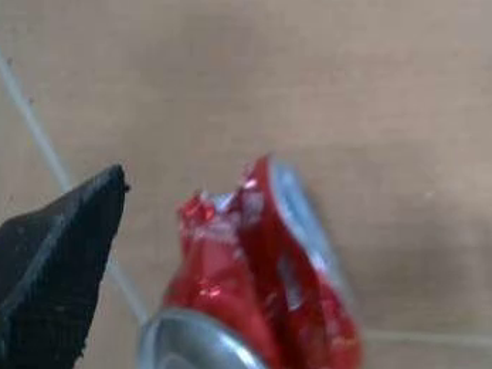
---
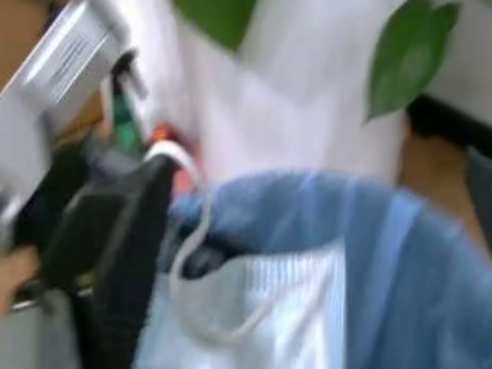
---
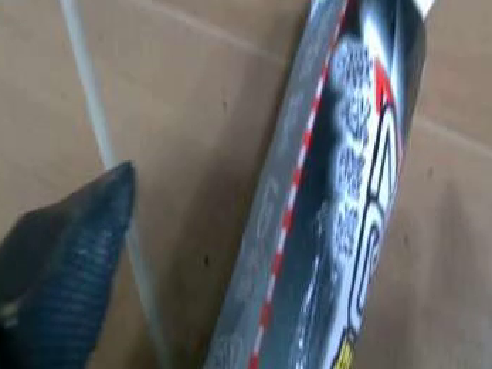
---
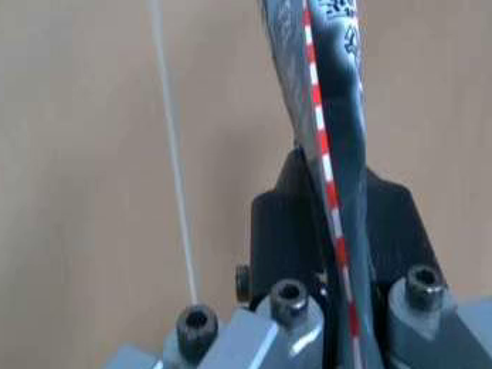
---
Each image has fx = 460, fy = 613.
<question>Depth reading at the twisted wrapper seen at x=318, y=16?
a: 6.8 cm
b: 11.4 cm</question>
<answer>b</answer>
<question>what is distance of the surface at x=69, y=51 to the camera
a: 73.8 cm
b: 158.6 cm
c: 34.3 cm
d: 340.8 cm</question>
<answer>c</answer>
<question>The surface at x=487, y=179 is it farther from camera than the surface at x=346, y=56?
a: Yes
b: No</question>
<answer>a</answer>
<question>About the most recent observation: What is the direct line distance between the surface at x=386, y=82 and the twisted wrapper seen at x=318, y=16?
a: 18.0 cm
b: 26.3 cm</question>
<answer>b</answer>
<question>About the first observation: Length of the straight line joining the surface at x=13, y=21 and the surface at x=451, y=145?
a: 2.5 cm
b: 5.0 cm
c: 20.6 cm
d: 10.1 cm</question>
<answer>c</answer>
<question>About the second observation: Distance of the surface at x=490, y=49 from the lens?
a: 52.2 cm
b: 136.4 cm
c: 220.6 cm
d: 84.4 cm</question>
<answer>d</answer>
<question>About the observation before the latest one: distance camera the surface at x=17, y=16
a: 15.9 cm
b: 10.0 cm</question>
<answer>a</answer>
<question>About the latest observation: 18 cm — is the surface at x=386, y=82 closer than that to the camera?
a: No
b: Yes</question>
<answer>a</answer>
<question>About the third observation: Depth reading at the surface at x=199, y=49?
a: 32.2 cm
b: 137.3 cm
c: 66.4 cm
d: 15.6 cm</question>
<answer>d</answer>
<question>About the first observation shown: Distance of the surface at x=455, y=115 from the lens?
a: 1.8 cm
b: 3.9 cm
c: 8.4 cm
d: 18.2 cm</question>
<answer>d</answer>
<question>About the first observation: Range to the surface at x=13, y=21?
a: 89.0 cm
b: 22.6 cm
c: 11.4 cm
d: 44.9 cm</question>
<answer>b</answer>
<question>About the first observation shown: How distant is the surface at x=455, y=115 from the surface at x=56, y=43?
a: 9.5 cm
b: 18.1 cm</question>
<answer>b</answer>
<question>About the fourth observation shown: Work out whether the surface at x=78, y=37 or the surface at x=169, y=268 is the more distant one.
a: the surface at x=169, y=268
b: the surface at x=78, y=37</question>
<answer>b</answer>
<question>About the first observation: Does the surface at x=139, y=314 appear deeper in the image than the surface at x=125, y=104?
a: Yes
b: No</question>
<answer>b</answer>
